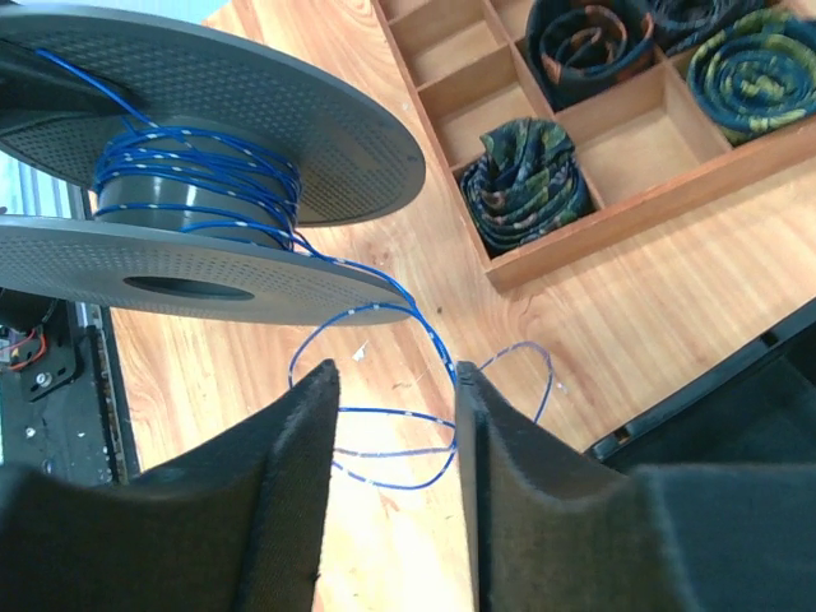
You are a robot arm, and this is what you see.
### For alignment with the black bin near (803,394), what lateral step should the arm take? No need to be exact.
Right: 24 cm

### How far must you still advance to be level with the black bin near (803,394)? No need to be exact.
9 cm

